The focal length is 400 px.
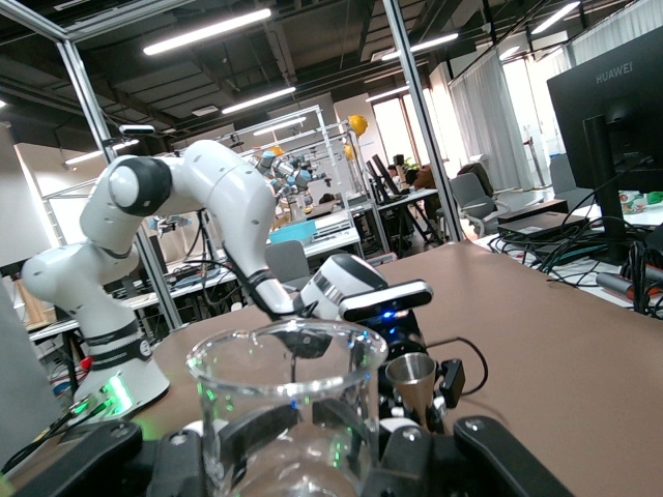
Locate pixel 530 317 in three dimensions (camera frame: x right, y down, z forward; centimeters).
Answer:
(37.4, 12.8, 75.8)

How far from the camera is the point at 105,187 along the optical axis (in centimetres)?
71.1

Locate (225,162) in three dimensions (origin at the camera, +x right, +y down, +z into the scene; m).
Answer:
(-0.178, -0.145, 0.657)

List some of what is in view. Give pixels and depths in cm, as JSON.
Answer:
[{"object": "cup", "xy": [282, 386], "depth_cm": 10.1}]

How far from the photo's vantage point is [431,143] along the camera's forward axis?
1.461m

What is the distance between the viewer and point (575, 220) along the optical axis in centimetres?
115.9

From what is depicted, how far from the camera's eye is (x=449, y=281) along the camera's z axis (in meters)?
1.121

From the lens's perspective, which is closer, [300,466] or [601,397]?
[300,466]

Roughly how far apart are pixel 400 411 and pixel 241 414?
0.307 metres

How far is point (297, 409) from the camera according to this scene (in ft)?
0.332

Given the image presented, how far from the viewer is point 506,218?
4.699 feet

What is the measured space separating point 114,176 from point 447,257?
1051 mm

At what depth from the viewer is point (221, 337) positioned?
0.439 ft

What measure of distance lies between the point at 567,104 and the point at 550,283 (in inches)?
19.42

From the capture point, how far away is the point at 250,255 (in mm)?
623

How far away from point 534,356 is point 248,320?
0.980 meters

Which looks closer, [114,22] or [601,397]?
[601,397]

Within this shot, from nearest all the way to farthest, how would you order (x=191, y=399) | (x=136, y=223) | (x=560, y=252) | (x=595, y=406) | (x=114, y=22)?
1. (x=595, y=406)
2. (x=136, y=223)
3. (x=191, y=399)
4. (x=560, y=252)
5. (x=114, y=22)
